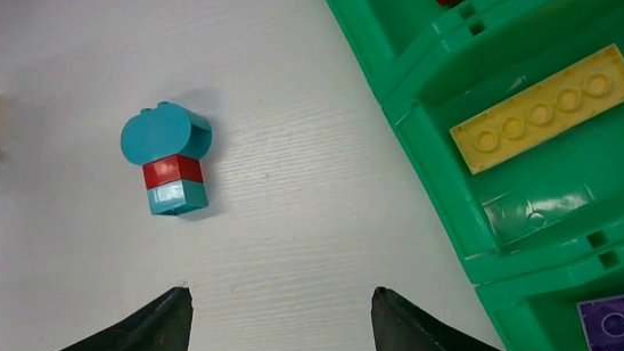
Relative to the gripper, the purple lego at x=616, y=320 is on the right.
The axial distance from the jaws to the purple lego at x=616, y=320 is 39 millimetres.
In the photo, the yellow brick at x=600, y=81 is found to the right of the gripper.
